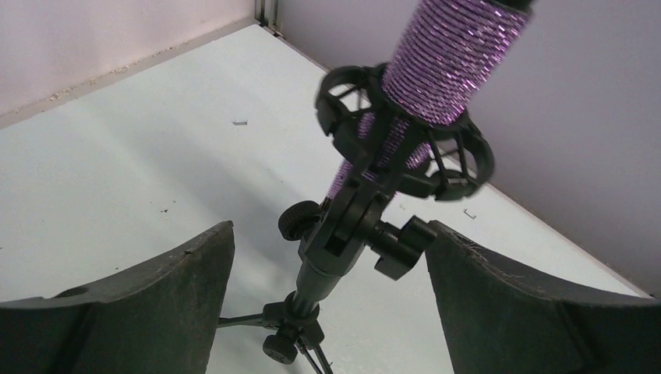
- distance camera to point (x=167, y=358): 90 mm
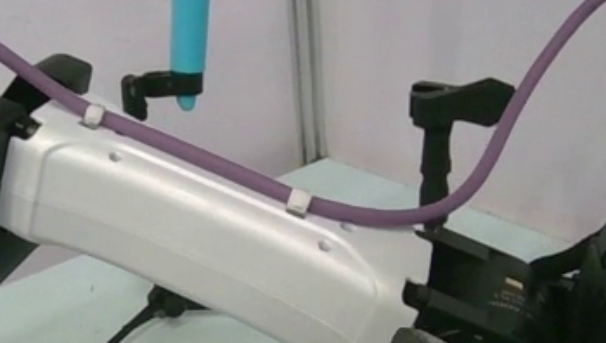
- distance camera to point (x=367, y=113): 1066 mm
